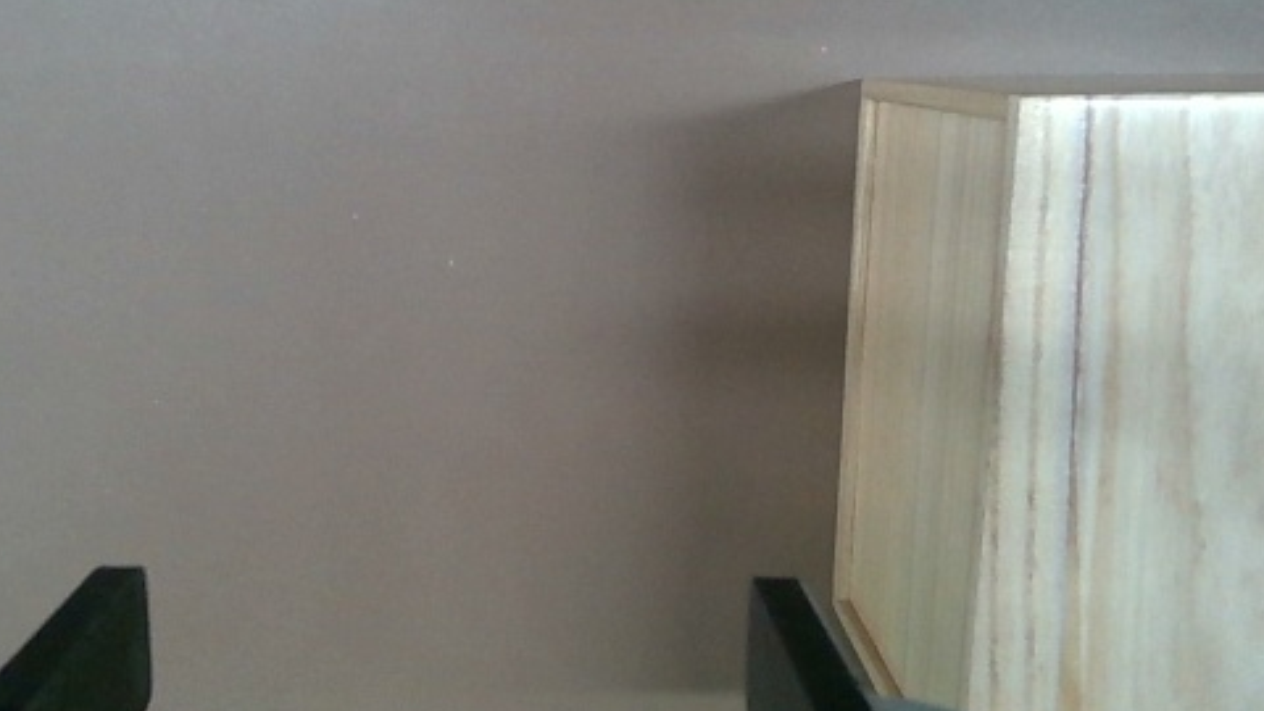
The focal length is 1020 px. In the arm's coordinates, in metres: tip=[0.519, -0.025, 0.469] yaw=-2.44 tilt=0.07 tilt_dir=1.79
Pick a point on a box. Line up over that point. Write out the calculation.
Box: at (1086, 448)
Spot straight below the gripper: (523, 234)
Offset right in the picture ~ 0.243 m
Offset up in the picture ~ -0.067 m
Picture right, in the arm's axes = (cos(yaw), sin(yaw)) = (cos(-2.44), sin(-2.44)) = (-0.764, -0.645)
Picture up, in the arm's axes = (-sin(yaw), cos(yaw)) = (0.645, -0.764)
Move = offset right * picture right + offset up * picture up = 0.243 * (-0.764, -0.645) + (-0.067) * (0.645, -0.764) = (-0.229, -0.106) m
Target = tip + move = (0.519, -0.025) + (-0.229, -0.106) = (0.290, -0.131) m
Distance to move = sqrt((-0.229)**2 + (-0.106)**2) = 0.252 m
Lined up to begin with (within 0.02 m)? 0.252 >= 0.02, so no
